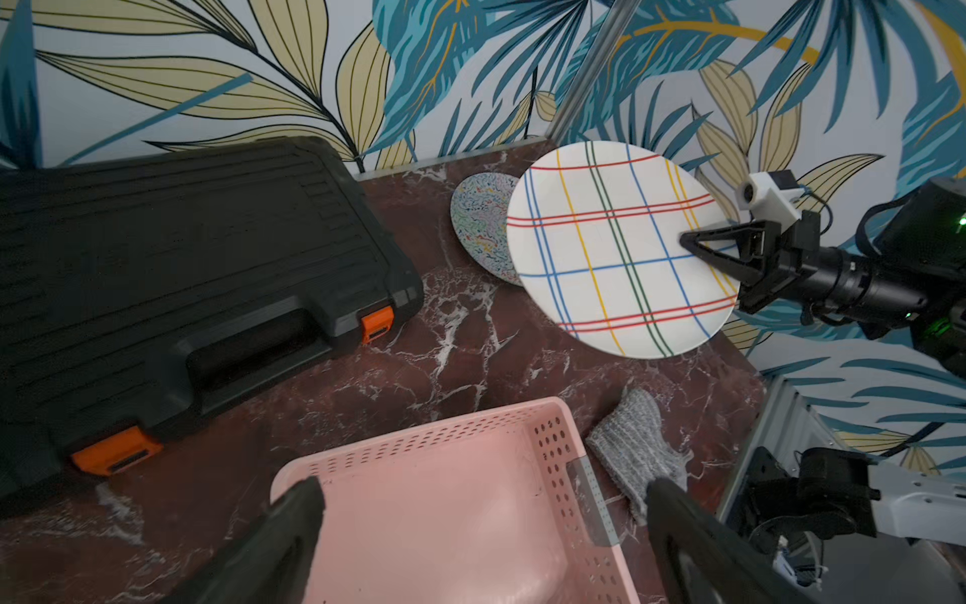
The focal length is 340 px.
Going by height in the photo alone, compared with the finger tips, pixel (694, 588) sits lower.
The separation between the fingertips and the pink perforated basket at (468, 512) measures 33.0 centimetres.
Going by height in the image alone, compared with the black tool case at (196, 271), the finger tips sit lower.
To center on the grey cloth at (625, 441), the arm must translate right.
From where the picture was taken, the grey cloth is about 46.0 centimetres away.
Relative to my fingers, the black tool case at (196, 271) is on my left.
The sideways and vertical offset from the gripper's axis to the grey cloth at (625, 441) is 19.5 centimetres to the right and 27.9 centimetres down.
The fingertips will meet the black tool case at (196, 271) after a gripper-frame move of 27.4 centimetres to the left, 3.5 centimetres down and 23.9 centimetres forward.
